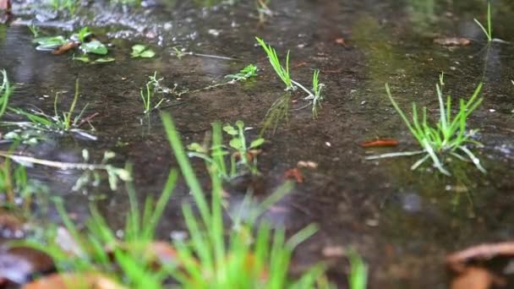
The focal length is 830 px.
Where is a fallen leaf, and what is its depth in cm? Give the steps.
Location: (380, 143)
Endpoints: (360, 144), (398, 142)
Size in pixels = sqrt((398 - 360)^2 + (144 - 142)^2) = 38 px
Actual size: about 2.9 cm
Distance = focal length * actual size / size in pixels = 830 * 2.9 / 38 = 63.3 cm
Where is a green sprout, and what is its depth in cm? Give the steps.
Location: (441, 131)
Endpoints: (367, 158), (483, 100)
Size in pixels = sqrt((483 - 367)^2 + (158 - 100)^2) = 130 px
Actual size: about 9.7 cm
Distance = focal length * actual size / size in pixels = 830 * 9.7 / 130 = 61.9 cm
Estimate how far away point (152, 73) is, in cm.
77.4
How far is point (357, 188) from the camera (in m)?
0.584
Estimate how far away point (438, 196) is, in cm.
57.6
